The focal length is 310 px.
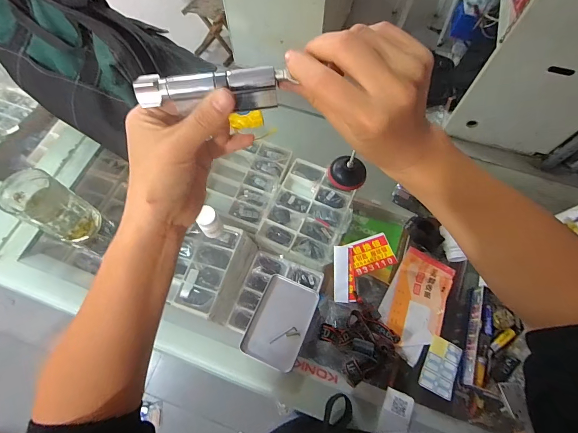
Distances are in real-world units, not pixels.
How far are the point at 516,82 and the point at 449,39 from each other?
0.54m

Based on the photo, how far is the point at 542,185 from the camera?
2.104 feet

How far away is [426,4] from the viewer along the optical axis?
1.82 m

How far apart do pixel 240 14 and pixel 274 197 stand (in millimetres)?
1338

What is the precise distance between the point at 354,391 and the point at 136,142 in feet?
1.53

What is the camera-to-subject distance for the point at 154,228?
0.21 meters

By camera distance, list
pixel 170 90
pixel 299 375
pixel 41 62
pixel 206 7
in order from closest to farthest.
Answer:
pixel 170 90 → pixel 299 375 → pixel 41 62 → pixel 206 7

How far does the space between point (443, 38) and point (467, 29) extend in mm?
181

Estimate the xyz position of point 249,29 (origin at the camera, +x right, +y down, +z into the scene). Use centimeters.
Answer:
(-21.1, -100.0, 165.3)

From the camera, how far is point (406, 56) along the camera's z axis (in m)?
0.18

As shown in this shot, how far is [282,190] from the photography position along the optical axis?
0.77 meters

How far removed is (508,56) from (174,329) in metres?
1.82

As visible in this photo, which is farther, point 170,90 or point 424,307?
point 424,307

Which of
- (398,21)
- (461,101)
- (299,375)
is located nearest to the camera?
(299,375)

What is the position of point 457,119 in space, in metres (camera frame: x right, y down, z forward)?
(0.900, -0.522, 1.652)

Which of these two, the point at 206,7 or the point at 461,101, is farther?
the point at 206,7

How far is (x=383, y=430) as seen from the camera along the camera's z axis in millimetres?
450

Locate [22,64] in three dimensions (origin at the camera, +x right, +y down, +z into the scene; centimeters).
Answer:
(-49.2, -28.0, 57.0)

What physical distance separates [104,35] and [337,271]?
20.30 inches

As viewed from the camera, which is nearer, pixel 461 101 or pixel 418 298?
pixel 418 298

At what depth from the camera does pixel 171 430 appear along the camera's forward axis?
46.66 inches

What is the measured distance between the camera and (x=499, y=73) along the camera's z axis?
1555 millimetres

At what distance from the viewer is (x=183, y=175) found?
20.9 cm
